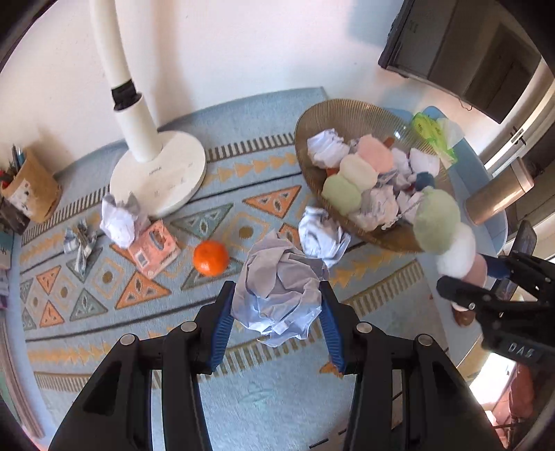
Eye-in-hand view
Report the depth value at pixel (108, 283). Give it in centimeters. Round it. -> 21 cm.
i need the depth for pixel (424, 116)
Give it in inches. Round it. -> 15 in.
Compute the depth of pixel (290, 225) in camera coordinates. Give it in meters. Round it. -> 0.27 m.
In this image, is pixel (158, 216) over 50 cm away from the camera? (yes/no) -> No.
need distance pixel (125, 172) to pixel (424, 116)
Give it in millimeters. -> 638 mm.
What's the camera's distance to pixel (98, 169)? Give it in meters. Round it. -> 0.27 m.
